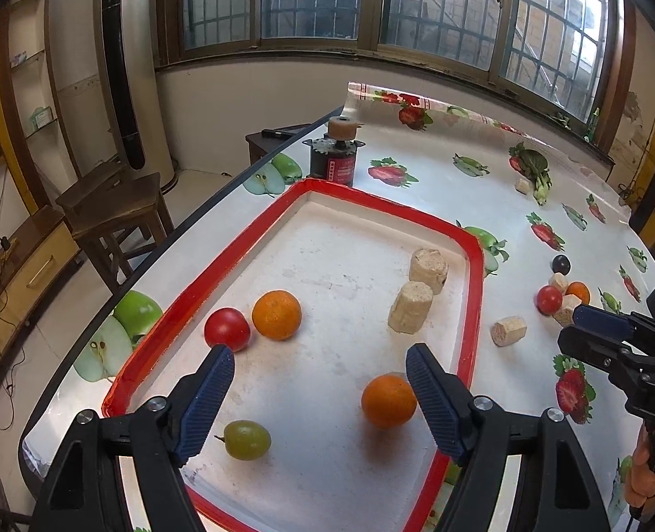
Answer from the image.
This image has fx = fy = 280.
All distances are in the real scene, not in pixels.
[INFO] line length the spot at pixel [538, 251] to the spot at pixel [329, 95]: 1.27 m
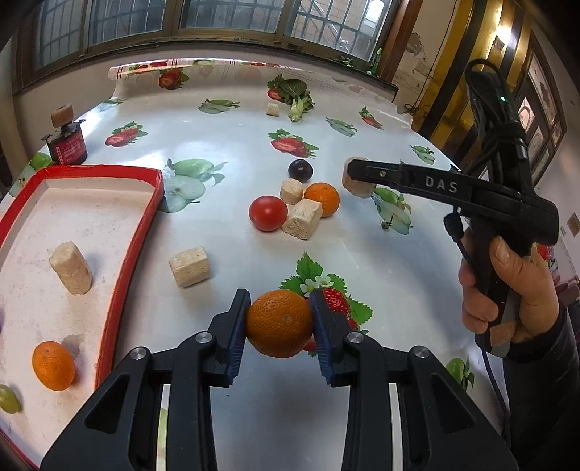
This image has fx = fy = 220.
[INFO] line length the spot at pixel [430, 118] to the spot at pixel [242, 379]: 1.64 m
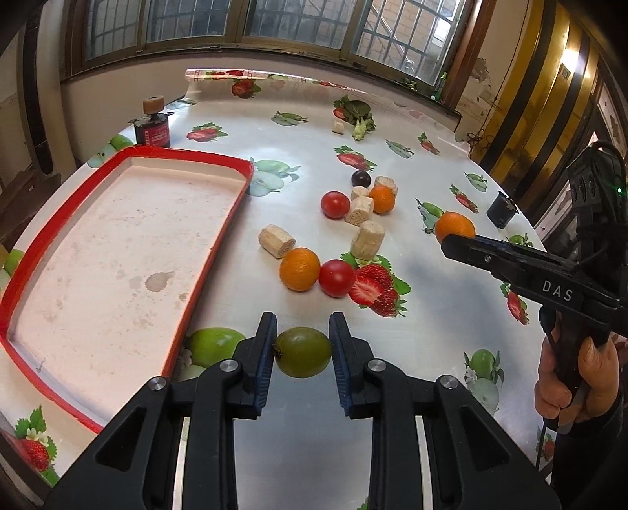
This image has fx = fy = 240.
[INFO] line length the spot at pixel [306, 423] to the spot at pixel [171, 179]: 0.30 m
